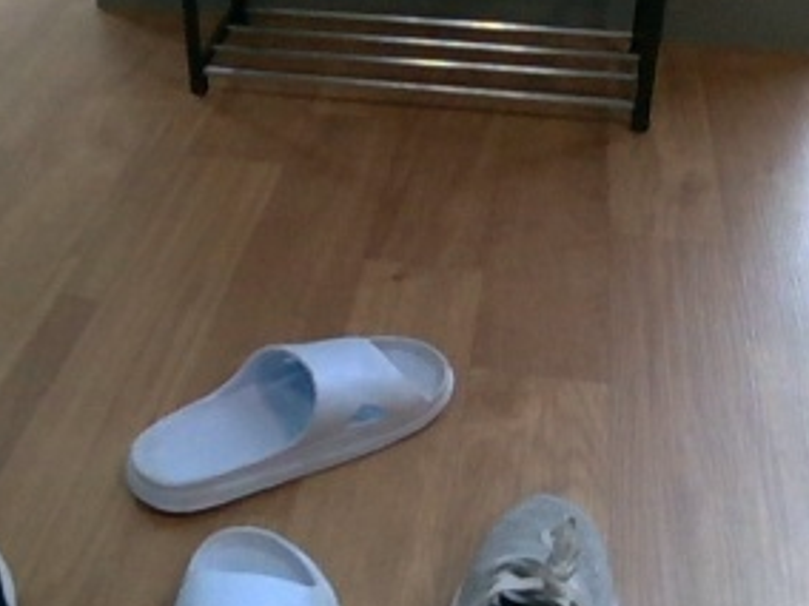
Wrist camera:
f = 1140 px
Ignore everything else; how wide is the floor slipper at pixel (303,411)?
3.6 inches
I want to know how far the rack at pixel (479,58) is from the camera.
54.1 inches
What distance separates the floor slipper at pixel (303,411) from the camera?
30.9 inches
